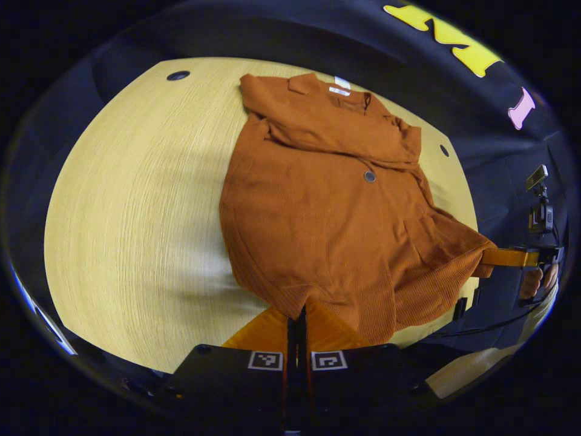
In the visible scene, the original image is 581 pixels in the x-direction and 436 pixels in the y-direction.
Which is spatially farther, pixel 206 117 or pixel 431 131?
pixel 431 131

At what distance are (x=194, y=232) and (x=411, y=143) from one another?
512 millimetres

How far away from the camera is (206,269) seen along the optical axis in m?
0.220

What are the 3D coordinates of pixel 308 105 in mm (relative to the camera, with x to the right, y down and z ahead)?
(34, -251, 320)

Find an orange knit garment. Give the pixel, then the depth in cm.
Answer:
[325, 212], 27.4 cm

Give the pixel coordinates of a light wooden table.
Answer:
(143, 212)

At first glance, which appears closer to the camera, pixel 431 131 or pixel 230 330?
pixel 230 330

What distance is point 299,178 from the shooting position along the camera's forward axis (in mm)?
277

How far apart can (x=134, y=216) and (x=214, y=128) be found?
199 mm

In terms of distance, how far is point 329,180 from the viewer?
11.56 inches

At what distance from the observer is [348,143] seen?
12.36 inches

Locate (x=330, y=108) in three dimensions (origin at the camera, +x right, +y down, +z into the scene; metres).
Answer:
(0.079, -0.259, 0.334)

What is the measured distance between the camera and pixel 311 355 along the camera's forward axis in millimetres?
63

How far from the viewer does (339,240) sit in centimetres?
26.6

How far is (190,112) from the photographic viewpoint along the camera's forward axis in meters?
0.267

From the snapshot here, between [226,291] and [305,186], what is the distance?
19.6cm

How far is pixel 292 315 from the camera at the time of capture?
0.114 m

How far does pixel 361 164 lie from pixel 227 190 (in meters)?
0.238

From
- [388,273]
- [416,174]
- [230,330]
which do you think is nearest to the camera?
[230,330]
